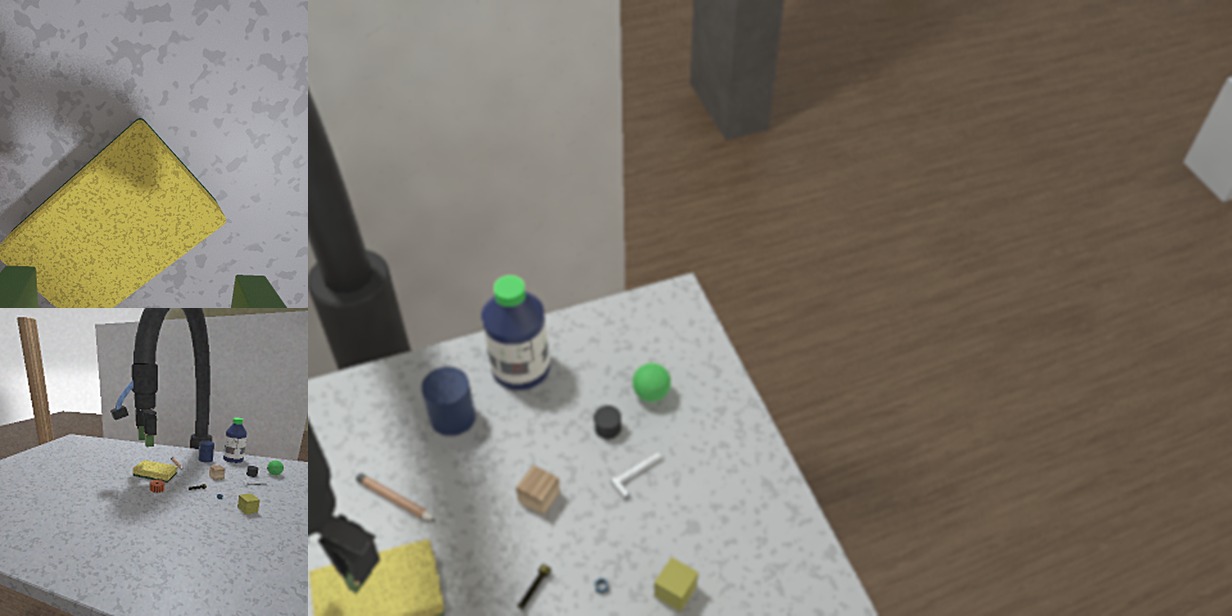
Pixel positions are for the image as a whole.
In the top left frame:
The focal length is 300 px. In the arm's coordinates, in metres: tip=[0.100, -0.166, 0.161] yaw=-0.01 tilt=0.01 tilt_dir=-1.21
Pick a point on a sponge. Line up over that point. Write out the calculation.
Sponge: pixel (114, 223)
Where the gripper would land: (138, 203)
Error right in the image ≈ -0.013 m
Error up in the image ≈ -0.012 m
Image right, in the arm's axes = (cos(yaw), sin(yaw)) = (cos(-0.01), sin(-0.01)) = (1.000, -0.010)
Image up, in the arm's axes = (-sin(yaw), cos(yaw)) = (0.010, 1.000)
Move = error right × image right + error up × image up = -0.013 × (1.000, -0.010) + (-0.012) × (0.010, 1.000) = (-0.013, -0.012) m
New position = tip + move = (0.100, -0.166) + (-0.013, -0.012) = (0.087, -0.178) m
Length of the move = √((-0.013)² + (-0.012)²) = 0.018 m
Lined up before moving (within 0.02 m)? 0.018 < 0.02, so yes
